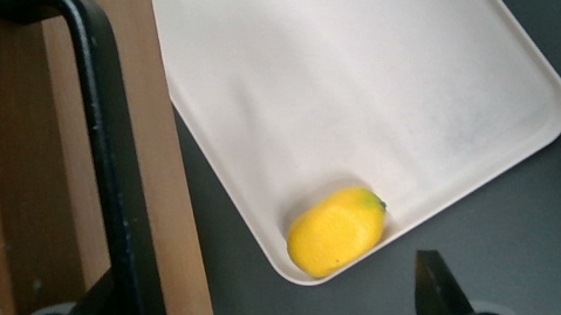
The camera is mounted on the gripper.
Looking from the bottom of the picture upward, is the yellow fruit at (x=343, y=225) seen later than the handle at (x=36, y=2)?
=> No
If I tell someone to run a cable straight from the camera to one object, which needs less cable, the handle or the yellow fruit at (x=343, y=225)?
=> The handle
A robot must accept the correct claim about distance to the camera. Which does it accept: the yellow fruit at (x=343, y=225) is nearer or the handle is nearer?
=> The handle is nearer
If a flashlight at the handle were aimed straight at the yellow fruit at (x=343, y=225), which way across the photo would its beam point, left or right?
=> Right
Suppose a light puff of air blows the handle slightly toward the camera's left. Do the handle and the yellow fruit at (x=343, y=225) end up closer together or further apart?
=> Further apart
